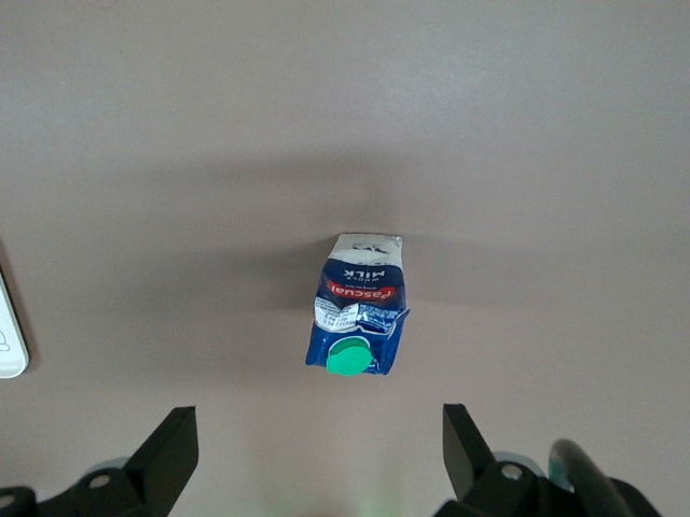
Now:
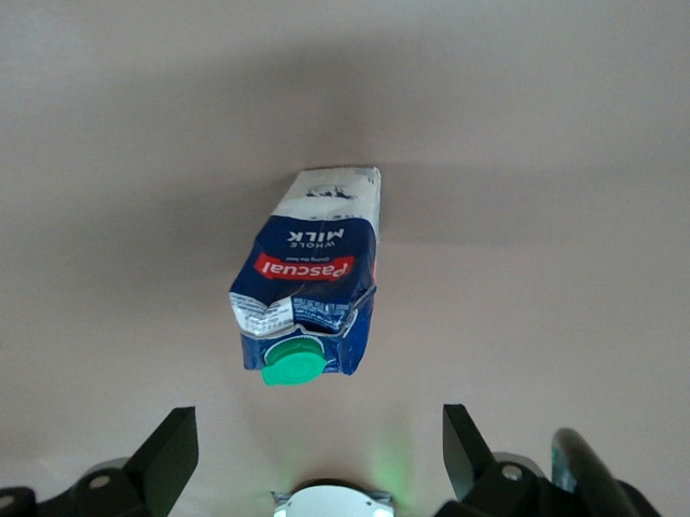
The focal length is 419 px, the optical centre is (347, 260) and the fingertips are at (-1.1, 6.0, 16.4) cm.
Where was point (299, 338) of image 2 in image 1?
[356, 337]
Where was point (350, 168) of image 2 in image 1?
[380, 235]
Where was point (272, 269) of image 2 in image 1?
[337, 290]
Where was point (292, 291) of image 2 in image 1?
[357, 301]
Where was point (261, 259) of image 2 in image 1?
[329, 283]
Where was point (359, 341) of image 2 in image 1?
[392, 351]
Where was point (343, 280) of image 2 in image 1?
[389, 300]
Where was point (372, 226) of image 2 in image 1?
[402, 273]
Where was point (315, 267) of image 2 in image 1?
[367, 292]
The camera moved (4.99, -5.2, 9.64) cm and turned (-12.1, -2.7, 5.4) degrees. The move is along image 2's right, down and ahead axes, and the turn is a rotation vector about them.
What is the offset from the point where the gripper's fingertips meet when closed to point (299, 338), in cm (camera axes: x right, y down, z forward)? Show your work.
Match in image 1: (356, 337)
Lens distortion: small
Without the rotation = (356, 337) rotated by (12.1, 2.7, -5.4) degrees = (379, 246)
Disparity in y = 246 - 338 = -92 px
Pixels from centre = 246 - 260 = -14 px
Depth = (focal length * move down - pixels from centre * move ahead) / disparity = (419 * (-5.2) - (-14) * 9.64) / (-92) = (-2178.8 - (-134.96)) / (-92) = -2043.84 / (-92) = 22.2 cm
Right of the camera = (x - centre x) * depth / focal length = (299 - 347) * 22.2 / 419 = -2.5 cm
Down from the camera = (y - centre y) * depth / focal length = (338 - 260) * 22.2 / 419 = 4.1 cm
Offset = (right, down, depth) - fingertips = (-2.5, 4.1, 22.2) - (-1.1, 6.0, 16.4) = (-1.4, -1.9, 5.8) cm
Between the fingers? no
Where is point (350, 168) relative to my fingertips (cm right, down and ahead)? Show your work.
Match in image 1: (380, 235)
Lens distortion: small
Without the rotation = (380, 235) rotated by (12.1, 2.7, -5.4) degrees = (395, 139)
Disparity in x = 395 - 350 = 45 px
Pixels from centre = 395 - 347 = 48 px
Depth = (focal length * move right - pixels from centre * move ahead) / disparity = (419 * 4.99 - 48 * 9.64) / 45 = (2090.81 - 462.72) / 45 = 1628.09 / 45 = 36.2 cm
Right of the camera = (x - centre x) * depth / focal length = (350 - 347) * 36.2 / 419 = 0.3 cm
Down from the camera = (y - centre y) * depth / focal length = (168 - 260) * 36.2 / 419 = -7.9 cm
Offset = (right, down, depth) - fingertips = (0.3, -7.9, 36.2) - (-1.1, 6.0, 16.4) = (1.4, -13.9, 19.8) cm
Between the fingers? no
